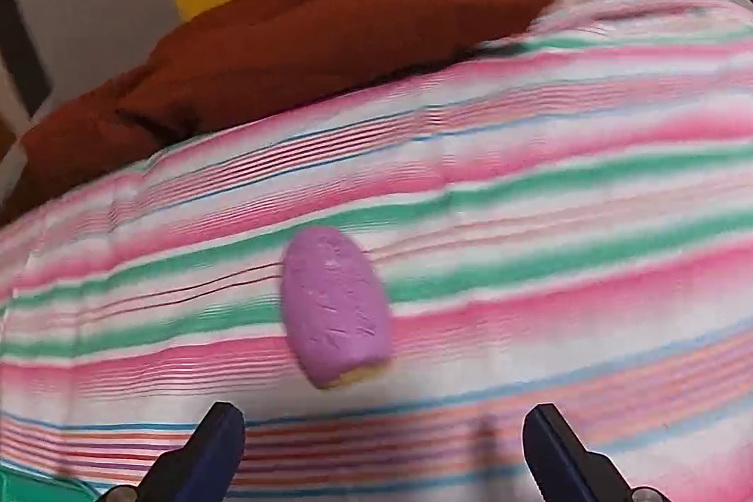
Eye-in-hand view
(1) Would a 0.88 inches slot accommodate the purple oval soap-like block widthwise? Write 1 for yes and 0 for no.
Solution: 0
(2) What is the true 3D distance from the striped cloth at (672, 219) to the purple oval soap-like block at (332, 293)? (in inches) A rough figure will do.
Solution: 6 inches
(3) In this picture, how far from the camera is the purple oval soap-like block? (in inches) A rough figure will do.
Solution: 7 inches
